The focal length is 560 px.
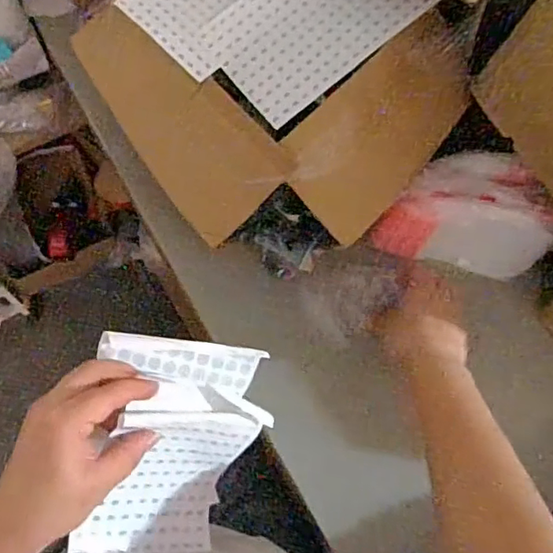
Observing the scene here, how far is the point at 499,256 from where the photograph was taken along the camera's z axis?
67.1cm

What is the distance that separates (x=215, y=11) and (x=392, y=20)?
0.165 m

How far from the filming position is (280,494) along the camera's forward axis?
1.878 ft

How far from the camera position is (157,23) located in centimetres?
51.6

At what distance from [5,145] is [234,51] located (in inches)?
15.21

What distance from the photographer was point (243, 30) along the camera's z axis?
52.6 cm

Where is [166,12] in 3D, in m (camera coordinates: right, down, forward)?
(-0.110, -0.258, 0.523)

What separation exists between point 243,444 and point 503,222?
378 mm

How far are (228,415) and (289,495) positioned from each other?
18.1 centimetres

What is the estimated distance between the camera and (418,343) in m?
0.585

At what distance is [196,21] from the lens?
526 millimetres

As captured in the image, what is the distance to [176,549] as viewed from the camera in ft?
1.485

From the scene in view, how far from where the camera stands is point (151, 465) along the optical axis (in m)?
0.423

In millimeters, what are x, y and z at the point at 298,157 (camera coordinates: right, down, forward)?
(15, -112, 528)

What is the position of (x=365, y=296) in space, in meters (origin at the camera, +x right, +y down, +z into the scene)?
(0.088, 0.019, 0.640)

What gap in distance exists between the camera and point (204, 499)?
1.547ft
